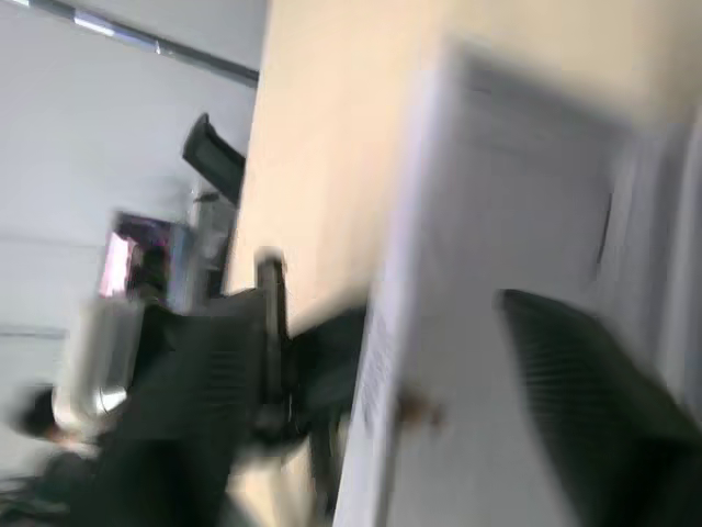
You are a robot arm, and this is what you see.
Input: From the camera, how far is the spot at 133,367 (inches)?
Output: 5.6 in, roughly.
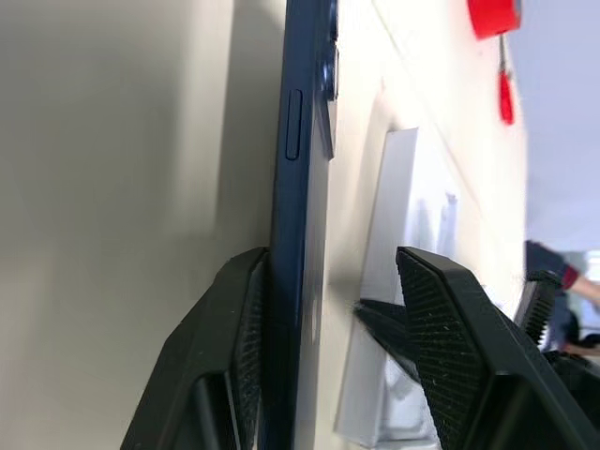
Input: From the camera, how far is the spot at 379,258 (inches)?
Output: 7.6 in, roughly.
